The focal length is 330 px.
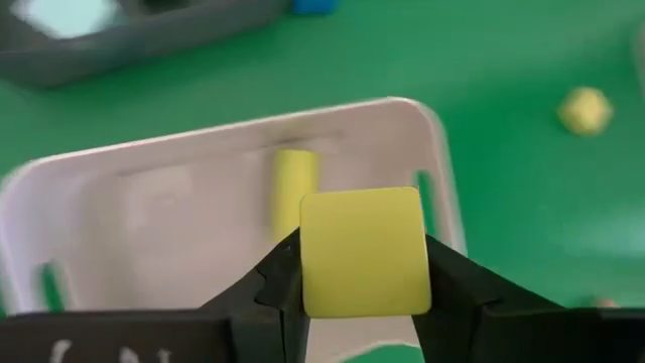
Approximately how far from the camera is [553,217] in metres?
0.313

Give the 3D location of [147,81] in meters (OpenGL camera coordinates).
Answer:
(-0.112, 0.065, -0.204)

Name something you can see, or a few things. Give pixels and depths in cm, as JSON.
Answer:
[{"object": "yellow-green block", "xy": [364, 251], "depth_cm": 7.7}, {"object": "yellow-green bar", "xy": [292, 187], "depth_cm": 20.4}]

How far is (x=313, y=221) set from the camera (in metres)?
0.079

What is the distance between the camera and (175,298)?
0.207 meters

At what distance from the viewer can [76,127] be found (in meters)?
0.193

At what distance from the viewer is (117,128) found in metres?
0.199

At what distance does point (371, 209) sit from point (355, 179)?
0.151 meters

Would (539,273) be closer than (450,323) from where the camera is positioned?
No

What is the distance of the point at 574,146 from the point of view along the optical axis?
0.318 metres

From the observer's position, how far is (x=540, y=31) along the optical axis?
30.0cm

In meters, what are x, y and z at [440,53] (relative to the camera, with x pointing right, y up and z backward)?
(0.096, 0.108, -0.269)

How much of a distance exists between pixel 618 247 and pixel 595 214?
0.169 ft

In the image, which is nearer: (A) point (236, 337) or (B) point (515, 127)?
(A) point (236, 337)

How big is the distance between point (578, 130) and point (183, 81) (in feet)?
1.140

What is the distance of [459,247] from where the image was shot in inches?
11.02

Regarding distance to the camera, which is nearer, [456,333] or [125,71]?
[456,333]

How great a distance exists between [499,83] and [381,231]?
0.273m
